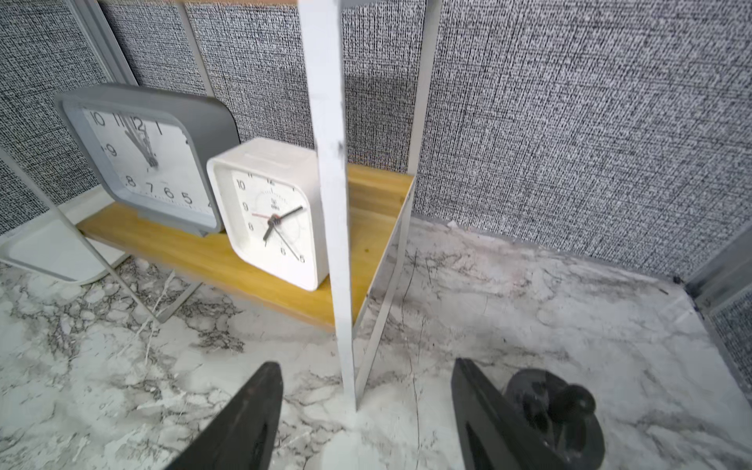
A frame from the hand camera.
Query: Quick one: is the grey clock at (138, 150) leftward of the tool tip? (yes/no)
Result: yes
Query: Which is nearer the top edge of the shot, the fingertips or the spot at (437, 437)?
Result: The fingertips are closer to the top edge than the spot at (437, 437).
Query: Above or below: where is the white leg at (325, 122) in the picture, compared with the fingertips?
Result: The white leg at (325, 122) appears above the fingertips in the picture.
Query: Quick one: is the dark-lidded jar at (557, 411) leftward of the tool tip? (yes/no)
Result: no
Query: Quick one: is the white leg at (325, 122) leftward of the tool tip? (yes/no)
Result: yes
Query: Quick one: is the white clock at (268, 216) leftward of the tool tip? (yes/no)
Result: yes
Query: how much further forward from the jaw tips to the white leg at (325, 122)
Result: Something like 0.9 in.
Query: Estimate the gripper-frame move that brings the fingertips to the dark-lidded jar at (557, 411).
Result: The gripper should go 5.0 in right, 3.7 in down and 1.8 in forward.
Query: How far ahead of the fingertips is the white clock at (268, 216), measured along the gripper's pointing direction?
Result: About 4.5 in along the axis.
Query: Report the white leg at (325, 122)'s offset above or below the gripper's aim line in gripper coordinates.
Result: The up/down move of the end effector in its own frame that lines it up with the white leg at (325, 122) is 3.1 in up.
